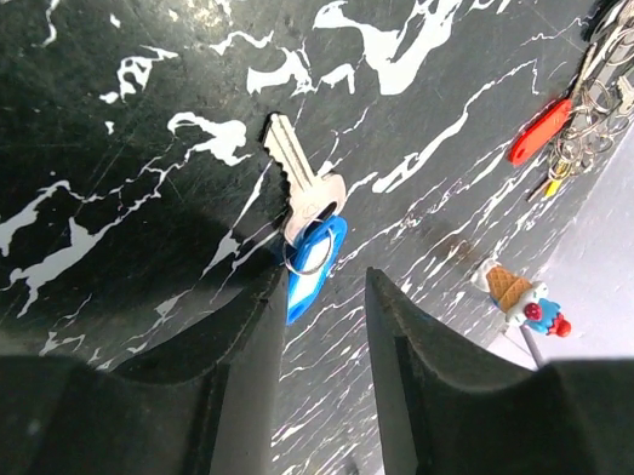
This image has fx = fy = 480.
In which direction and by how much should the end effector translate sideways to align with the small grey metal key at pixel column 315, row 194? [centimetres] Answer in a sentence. Lining my fingers up with the small grey metal key at pixel column 315, row 194 takes a sideways move of 0.2 centimeters to the left.
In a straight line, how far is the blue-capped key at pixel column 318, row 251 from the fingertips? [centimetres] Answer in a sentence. The Euclidean distance from the gripper fingertips to the blue-capped key at pixel column 318, row 251 is 0.8 centimeters.
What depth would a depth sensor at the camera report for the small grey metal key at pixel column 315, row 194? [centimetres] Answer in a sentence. The small grey metal key at pixel column 315, row 194 lies at roughly 13.7 centimeters from the camera.
